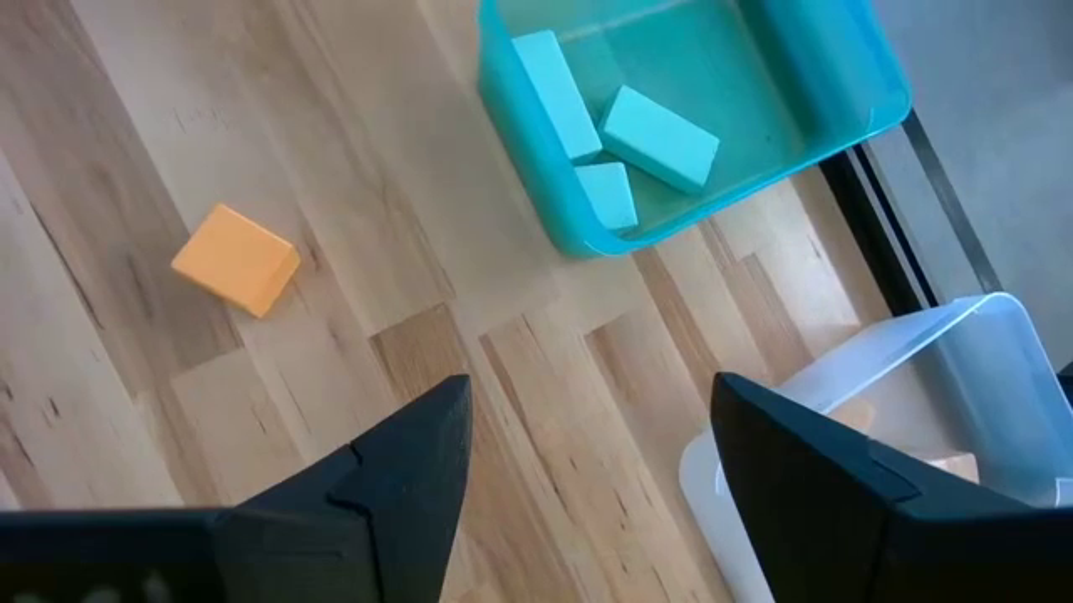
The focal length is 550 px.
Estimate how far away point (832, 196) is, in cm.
32.4
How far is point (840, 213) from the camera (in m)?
0.325
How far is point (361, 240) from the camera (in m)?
0.240
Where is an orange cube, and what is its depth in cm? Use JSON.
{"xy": [235, 260], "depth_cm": 19.8}
